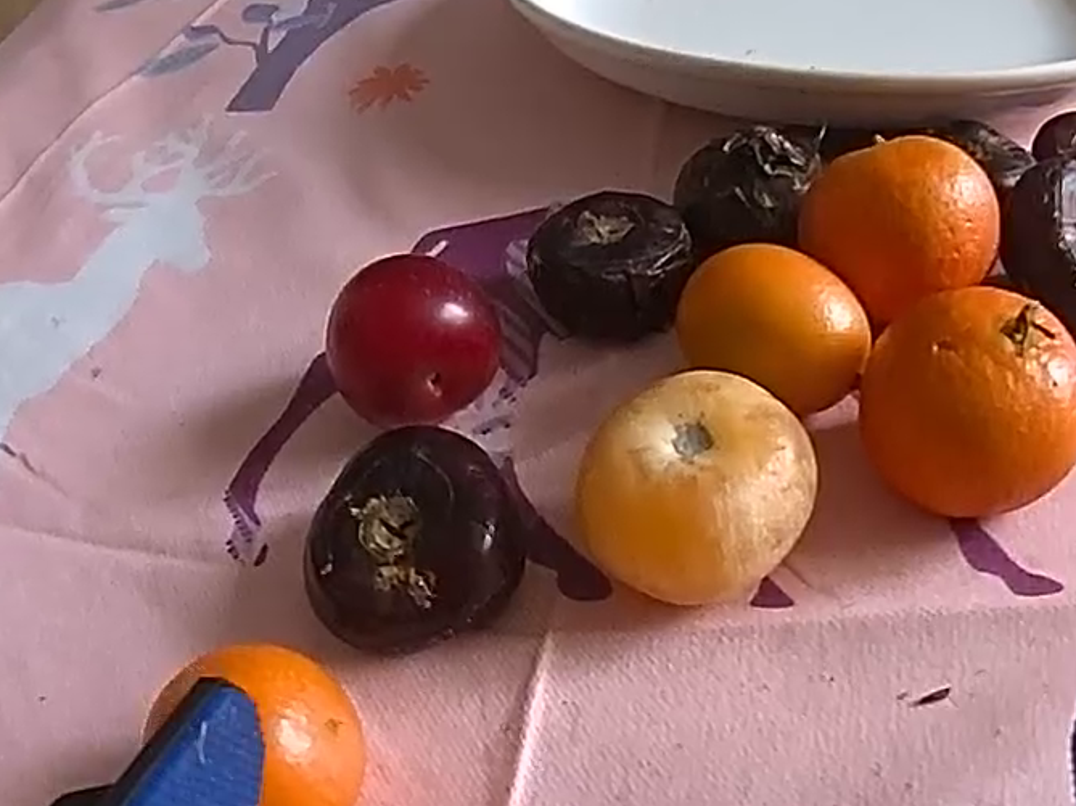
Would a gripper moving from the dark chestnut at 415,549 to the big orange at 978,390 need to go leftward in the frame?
no
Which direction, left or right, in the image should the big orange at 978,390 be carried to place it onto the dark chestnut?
left
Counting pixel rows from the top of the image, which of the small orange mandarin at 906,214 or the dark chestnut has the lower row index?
the small orange mandarin
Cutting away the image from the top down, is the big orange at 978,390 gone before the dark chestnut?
yes
